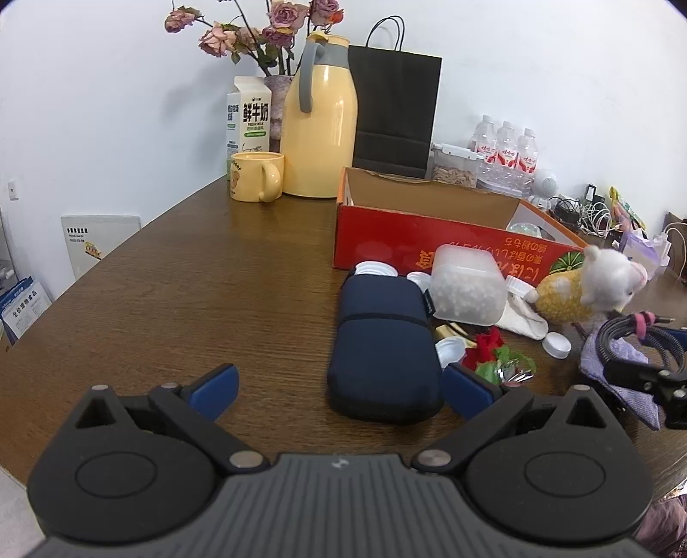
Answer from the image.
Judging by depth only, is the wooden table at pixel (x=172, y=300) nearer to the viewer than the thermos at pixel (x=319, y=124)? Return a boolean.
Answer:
true
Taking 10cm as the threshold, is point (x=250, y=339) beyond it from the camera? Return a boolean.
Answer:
true
